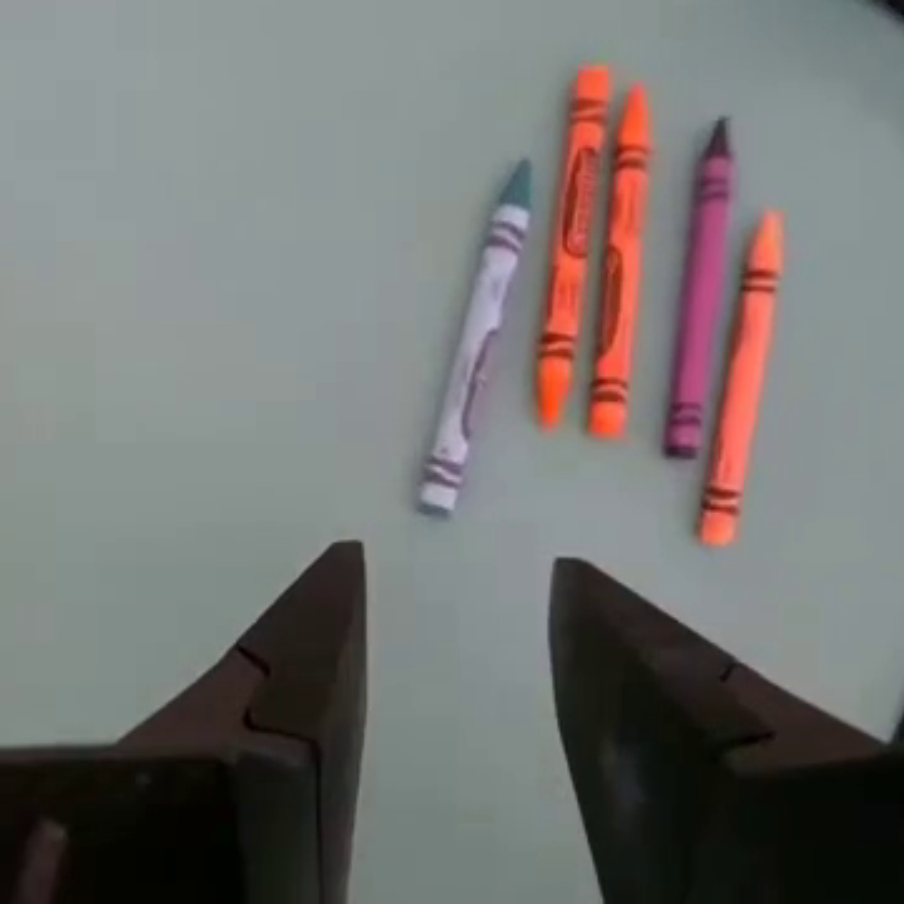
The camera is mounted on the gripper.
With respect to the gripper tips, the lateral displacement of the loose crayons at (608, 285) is 1.8 inches right.
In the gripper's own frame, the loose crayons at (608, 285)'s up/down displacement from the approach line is 0.9 inches up.
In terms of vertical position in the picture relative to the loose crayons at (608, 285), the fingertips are further down.
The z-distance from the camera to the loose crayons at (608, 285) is 8.3 inches.
